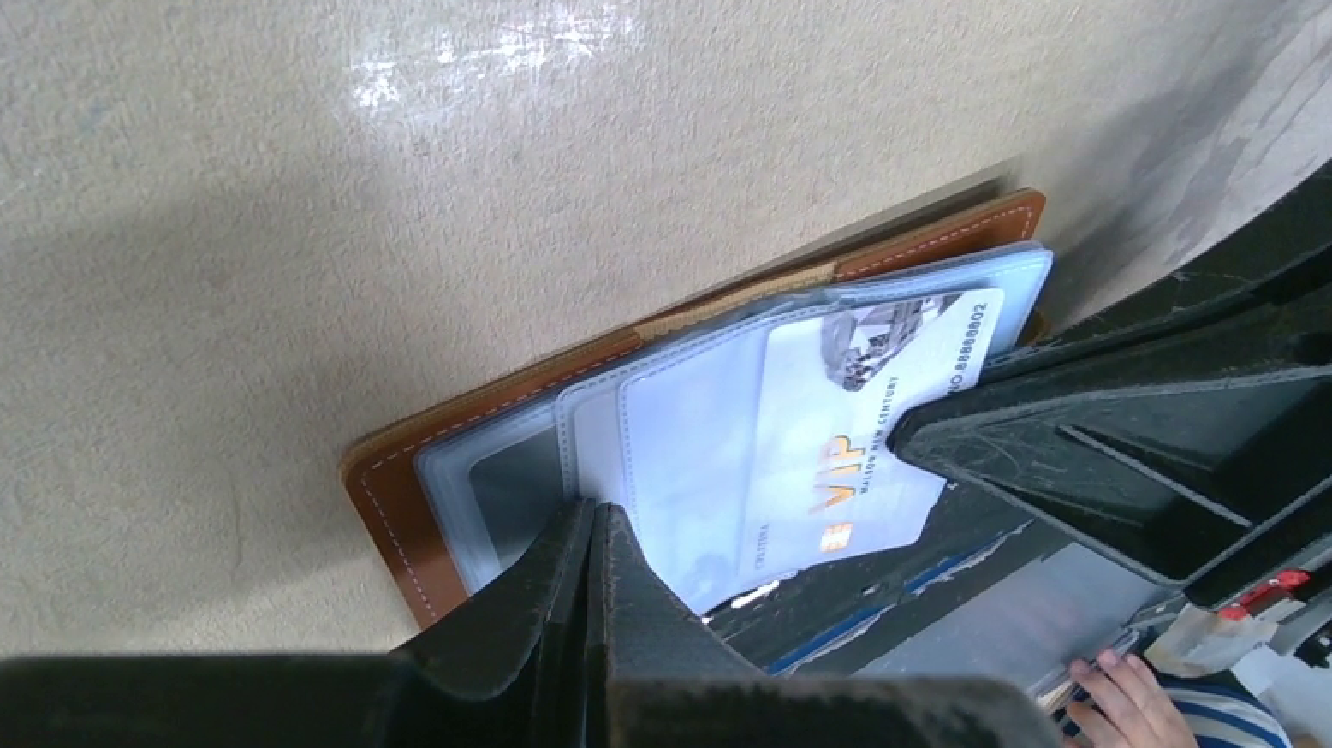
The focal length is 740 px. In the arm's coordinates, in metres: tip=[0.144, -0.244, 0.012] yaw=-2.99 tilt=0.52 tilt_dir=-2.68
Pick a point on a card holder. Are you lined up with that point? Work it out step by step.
Card holder: pixel (380, 473)
Going straight down, the gripper lands at: (572, 487)
Gap right in the image ≈ -0.036 m
Gap up in the image ≈ 0.024 m
Image right, in the arm's axes = (cos(yaw), sin(yaw)) = (cos(-2.99), sin(-2.99)) = (-0.989, -0.151)
Image up, in the arm's axes = (-sin(yaw), cos(yaw)) = (0.151, -0.989)
Move = gap right × image right + gap up × image up = -0.036 × (-0.989, -0.151) + 0.024 × (0.151, -0.989) = (0.039, -0.018) m
Goal = tip + move = (0.144, -0.244) + (0.039, -0.018) = (0.183, -0.262) m
Length of the move = √(0.039² + (-0.018)²) = 0.043 m
Lined up (within 0.02 m)? 0.043 ≥ 0.02, so no
